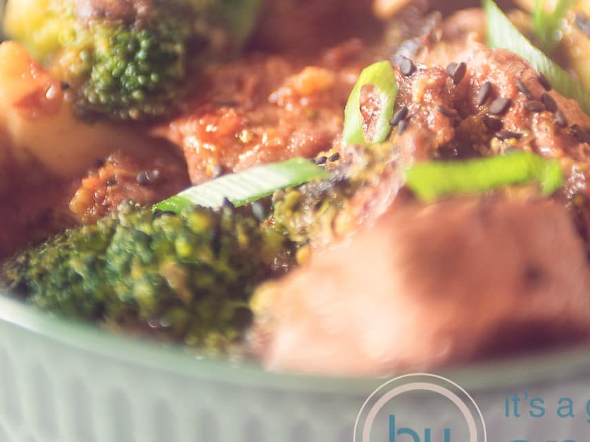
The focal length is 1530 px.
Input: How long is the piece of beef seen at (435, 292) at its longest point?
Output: close to 4.1 cm
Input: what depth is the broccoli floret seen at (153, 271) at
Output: About 20.7 cm.
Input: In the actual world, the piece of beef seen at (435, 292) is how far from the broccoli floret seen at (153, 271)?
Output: About 4.4 cm, straight-line.
